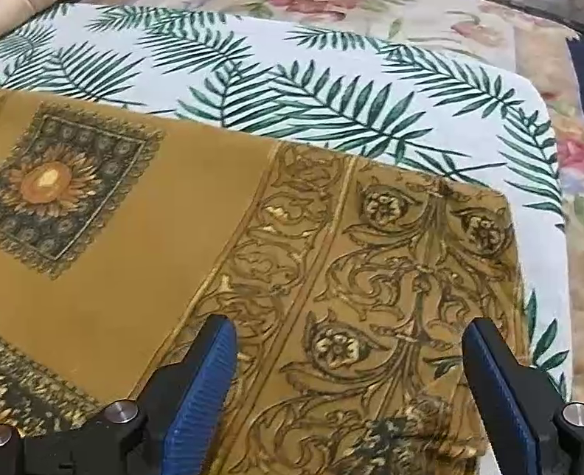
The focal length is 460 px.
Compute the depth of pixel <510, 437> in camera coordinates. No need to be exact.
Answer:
8 centimeters.
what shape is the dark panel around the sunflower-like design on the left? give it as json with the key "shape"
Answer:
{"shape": "square"}
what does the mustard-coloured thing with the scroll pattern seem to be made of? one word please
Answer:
fabric
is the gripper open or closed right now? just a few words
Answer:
open, fingers spread apart
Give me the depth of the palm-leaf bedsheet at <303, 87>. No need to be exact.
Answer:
29 centimeters.
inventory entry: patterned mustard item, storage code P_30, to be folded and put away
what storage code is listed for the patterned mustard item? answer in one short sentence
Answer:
the storage code is P_30.
